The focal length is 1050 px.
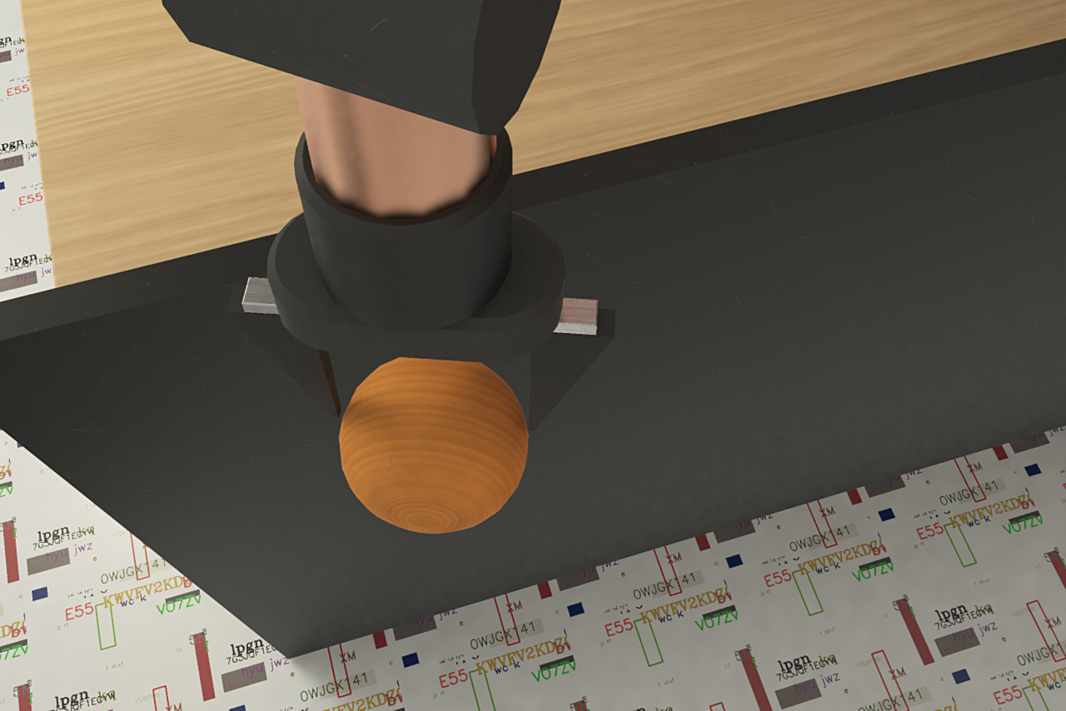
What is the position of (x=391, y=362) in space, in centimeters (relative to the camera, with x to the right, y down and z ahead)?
(-6.0, 0.3, 44.6)

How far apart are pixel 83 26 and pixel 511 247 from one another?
0.539m

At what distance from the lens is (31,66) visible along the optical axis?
727 millimetres

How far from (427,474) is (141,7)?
1.655ft

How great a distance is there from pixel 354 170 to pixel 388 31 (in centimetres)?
6.3

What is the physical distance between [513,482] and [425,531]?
0.145ft

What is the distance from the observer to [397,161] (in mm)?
281

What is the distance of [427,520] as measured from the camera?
43.6cm

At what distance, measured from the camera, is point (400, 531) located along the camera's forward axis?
884 mm

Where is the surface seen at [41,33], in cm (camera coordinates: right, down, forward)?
(-34.7, -22.7, 74.0)

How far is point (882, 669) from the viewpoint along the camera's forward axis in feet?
3.869

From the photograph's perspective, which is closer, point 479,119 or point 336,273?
point 479,119

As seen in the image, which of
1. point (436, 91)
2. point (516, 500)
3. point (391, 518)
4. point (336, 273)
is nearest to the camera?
point (436, 91)

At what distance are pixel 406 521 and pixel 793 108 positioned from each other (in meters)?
0.278

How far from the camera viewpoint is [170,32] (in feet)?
2.430

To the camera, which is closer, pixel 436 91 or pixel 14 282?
pixel 436 91

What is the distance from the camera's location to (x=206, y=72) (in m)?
0.725

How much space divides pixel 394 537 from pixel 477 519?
46.7cm

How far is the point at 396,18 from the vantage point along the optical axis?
0.226 m

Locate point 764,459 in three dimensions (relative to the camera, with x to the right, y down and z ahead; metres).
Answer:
(0.226, 0.101, 1.024)

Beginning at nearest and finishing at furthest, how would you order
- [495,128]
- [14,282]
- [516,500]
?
[495,128] → [516,500] → [14,282]

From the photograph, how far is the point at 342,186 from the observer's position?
294 millimetres

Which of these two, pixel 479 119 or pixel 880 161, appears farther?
pixel 880 161
